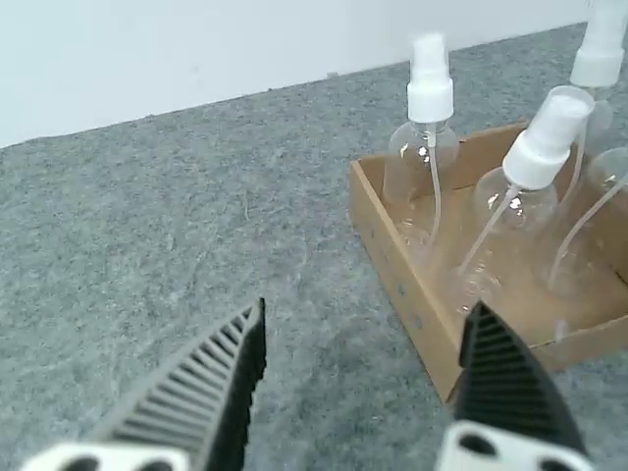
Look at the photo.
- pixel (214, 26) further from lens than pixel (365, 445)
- Yes
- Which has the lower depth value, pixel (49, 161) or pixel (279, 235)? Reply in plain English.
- Weighing pixel (49, 161) against pixel (279, 235) for camera distance, the nearer is pixel (279, 235).
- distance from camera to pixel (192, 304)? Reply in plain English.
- From where the picture was taken, pixel (192, 304) is about 29.1 cm away.
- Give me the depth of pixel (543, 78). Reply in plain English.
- The camera sees pixel (543, 78) at a depth of 45.0 cm.
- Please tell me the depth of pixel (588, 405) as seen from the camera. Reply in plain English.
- The distance from the camera to pixel (588, 405) is 23.2 cm.
